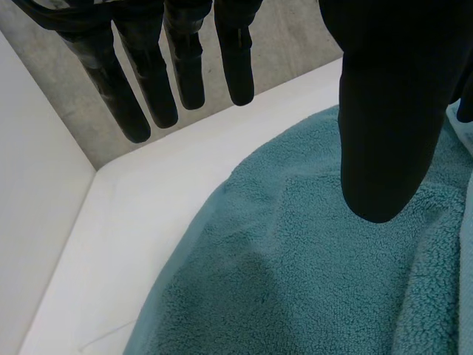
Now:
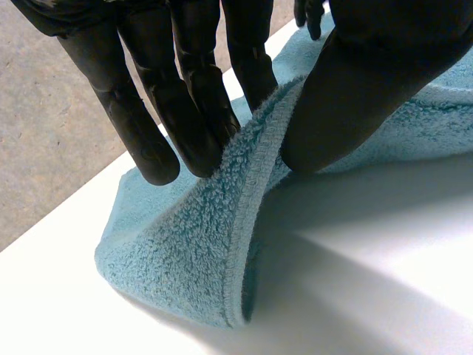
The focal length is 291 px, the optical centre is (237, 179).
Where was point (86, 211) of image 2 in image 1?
[222, 134]
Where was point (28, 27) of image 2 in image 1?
out of view
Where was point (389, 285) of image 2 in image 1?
out of view
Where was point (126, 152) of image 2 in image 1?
[257, 96]
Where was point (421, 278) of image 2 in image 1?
out of view
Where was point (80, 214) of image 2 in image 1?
[217, 135]
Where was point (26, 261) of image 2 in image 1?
[170, 158]
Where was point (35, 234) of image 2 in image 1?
[174, 140]
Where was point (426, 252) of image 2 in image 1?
out of view
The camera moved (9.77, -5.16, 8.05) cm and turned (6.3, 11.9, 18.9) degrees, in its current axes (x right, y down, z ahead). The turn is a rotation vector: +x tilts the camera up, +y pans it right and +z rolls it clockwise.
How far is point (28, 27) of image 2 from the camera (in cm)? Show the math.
Same point in image 1: out of view, so can't triangulate
Estimated depth ≈ 54.9 cm
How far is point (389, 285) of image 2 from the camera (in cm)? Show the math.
Same point in image 1: out of view, so can't triangulate
Estimated depth ≈ 18.8 cm
